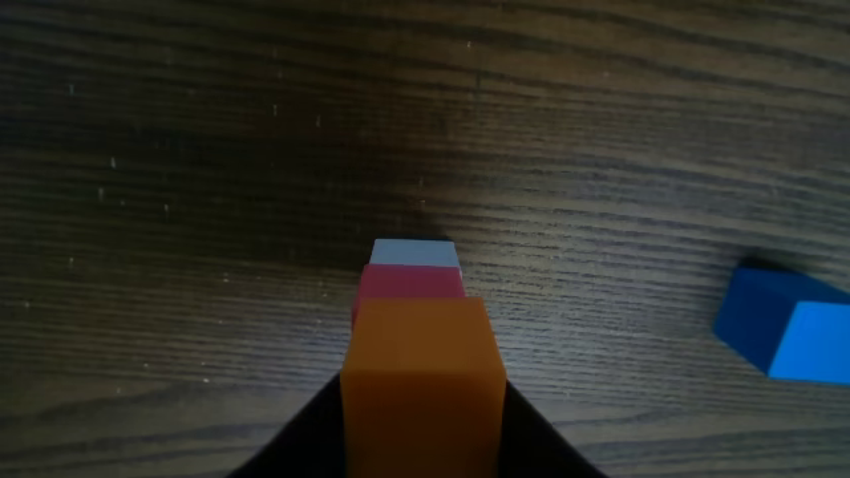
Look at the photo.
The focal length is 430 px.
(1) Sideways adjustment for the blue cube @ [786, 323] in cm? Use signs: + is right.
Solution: 10.5
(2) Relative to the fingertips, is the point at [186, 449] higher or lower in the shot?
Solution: Lower
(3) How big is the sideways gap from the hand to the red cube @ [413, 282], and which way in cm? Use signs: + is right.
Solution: -0.2
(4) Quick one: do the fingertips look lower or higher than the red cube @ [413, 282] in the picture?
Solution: Lower
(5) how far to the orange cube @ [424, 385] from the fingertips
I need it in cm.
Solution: 3.0
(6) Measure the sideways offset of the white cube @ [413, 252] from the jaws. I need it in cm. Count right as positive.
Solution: -0.3
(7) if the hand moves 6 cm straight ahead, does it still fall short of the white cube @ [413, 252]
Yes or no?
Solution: No
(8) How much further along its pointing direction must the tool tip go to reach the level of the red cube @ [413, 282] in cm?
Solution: 1.8
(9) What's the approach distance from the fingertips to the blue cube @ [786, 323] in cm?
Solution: 3.6
